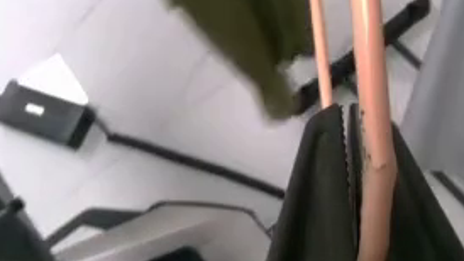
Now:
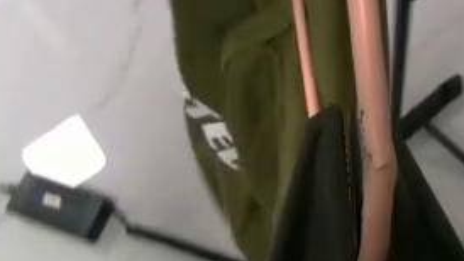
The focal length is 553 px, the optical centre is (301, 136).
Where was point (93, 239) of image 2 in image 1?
[76, 147]
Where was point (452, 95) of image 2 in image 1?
[420, 15]
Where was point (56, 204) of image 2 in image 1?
[39, 112]
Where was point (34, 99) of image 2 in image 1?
[14, 13]
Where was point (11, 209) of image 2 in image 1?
out of view
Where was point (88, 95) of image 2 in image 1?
[68, 11]
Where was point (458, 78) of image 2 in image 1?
out of view
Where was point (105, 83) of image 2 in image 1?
out of view
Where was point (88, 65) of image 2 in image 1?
out of view
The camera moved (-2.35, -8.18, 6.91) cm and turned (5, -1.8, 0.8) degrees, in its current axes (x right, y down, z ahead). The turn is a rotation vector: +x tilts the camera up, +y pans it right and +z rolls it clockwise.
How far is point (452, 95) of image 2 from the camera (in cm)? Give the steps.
In image 1: (420, 15)
Lens distortion: small
Without the rotation = (420, 15) rotated by (-5, 1.8, -0.8) degrees = (435, 62)
Disparity in y = 62 - 95 = -33 px
Pixels from centre = 62 - 136 = -74 px
Depth = (focal length * move down - pixels from centre * move ahead) / disparity = (553 * (-8.18) - (-74) * 6.91) / (-33) = (-4523.54 - (-511.34)) / (-33) = -4012.2 / (-33) = 121.6 cm
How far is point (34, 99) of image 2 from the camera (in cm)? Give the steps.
In image 1: (14, 13)
Lens distortion: small
Without the rotation = (14, 13) rotated by (-5, 1.8, -0.8) degrees = (38, 68)
Disparity in y = 68 - 99 = -31 px
Pixels from centre = 68 - 136 = -68 px
Depth = (focal length * move down - pixels from centre * move ahead) / disparity = (553 * (-8.18) - (-68) * 6.91) / (-31) = (-4523.54 - (-469.88)) / (-31) = -4053.66 / (-31) = 130.8 cm
